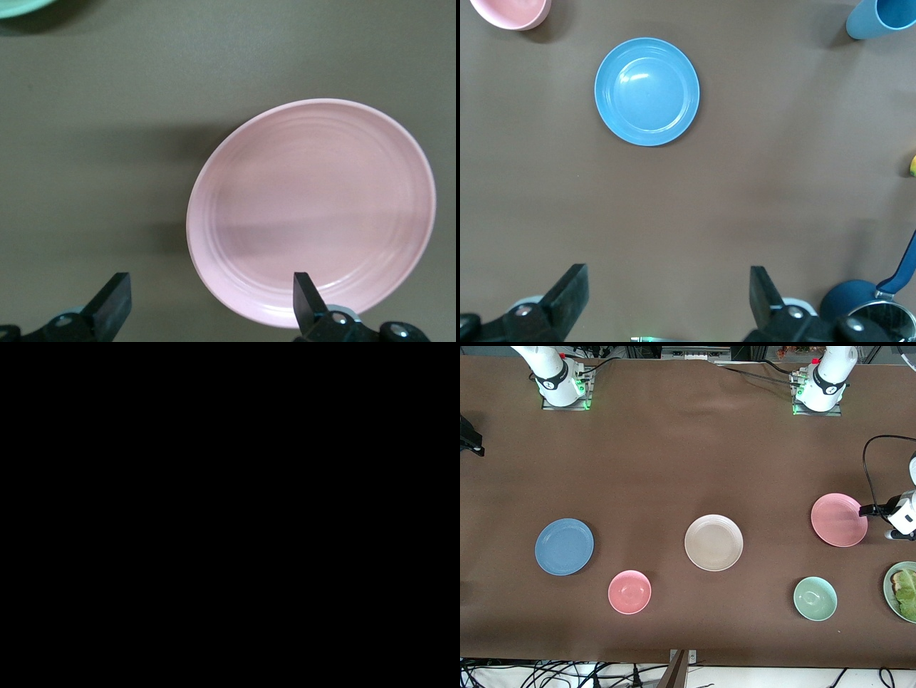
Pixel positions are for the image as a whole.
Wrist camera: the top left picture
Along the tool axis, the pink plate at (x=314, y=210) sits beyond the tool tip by 7.6cm.
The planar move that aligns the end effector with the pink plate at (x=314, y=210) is 8.2cm right and 2.4cm up.
